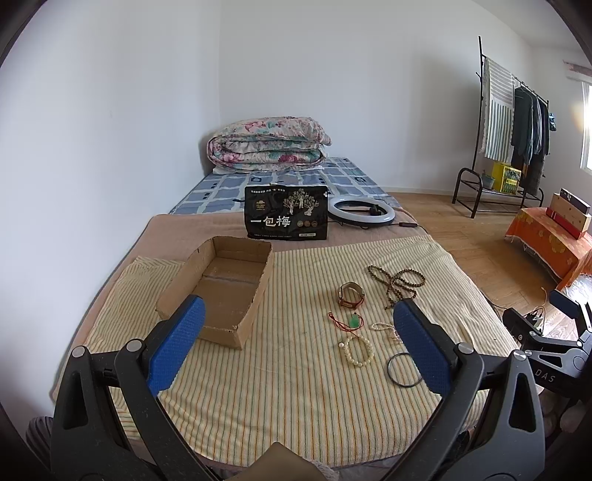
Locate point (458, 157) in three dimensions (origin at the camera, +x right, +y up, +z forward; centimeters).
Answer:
(165.2, 78.1, 180.6)

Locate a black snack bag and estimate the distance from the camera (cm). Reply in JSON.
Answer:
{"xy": [287, 213], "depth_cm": 63.6}

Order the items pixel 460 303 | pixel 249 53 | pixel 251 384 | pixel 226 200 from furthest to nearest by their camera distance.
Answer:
pixel 249 53 > pixel 226 200 > pixel 460 303 > pixel 251 384

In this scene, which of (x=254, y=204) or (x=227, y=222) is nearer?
(x=254, y=204)

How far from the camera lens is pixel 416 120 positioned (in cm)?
165.9

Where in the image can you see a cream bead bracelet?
(357, 352)

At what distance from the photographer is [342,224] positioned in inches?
29.02

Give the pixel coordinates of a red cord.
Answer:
[354,321]

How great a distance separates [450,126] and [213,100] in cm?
210.4

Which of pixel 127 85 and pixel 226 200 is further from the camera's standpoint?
pixel 226 200

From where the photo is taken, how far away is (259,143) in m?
1.268

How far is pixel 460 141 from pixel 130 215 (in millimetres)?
2609

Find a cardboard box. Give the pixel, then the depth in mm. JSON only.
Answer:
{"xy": [218, 285], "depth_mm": 476}

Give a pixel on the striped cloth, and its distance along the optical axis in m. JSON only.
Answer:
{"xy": [281, 407], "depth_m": 0.258}

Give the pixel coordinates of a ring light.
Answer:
[363, 211]

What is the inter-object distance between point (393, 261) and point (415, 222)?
0.304 m

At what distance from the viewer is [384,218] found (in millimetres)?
707

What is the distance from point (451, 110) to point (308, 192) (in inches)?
80.48

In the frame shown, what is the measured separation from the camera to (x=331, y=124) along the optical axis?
167.9 cm

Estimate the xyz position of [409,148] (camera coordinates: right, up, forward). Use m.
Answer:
(1.020, 0.773, 1.787)

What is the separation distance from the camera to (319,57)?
4.558 ft

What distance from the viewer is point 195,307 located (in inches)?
3.91

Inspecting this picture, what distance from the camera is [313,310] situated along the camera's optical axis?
425 mm
